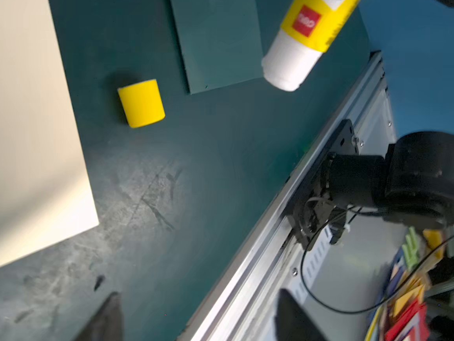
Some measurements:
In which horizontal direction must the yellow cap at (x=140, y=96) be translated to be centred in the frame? right
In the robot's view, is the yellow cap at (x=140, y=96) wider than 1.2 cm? yes
